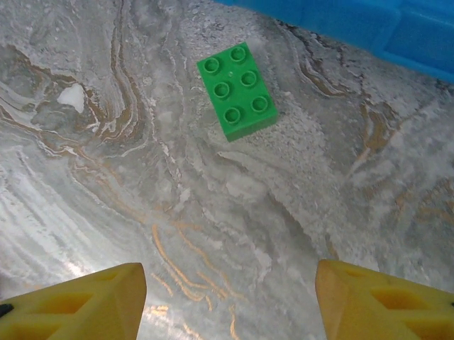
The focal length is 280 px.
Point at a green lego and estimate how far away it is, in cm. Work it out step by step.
Position in the image: (245, 109)
Endpoints: (220, 52), (254, 131)
Apparent size = √((254 - 220)² + (131 - 52)²) = 86 px
Real size ≈ 5.0 cm
Depth = focal length · real size / apparent size = 280 · 5.0 / 86 = 16.3 cm
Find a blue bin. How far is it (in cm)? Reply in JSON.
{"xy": [408, 33], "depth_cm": 12.6}
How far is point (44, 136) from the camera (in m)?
0.188
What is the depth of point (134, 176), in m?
0.178
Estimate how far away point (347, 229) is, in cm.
15.9
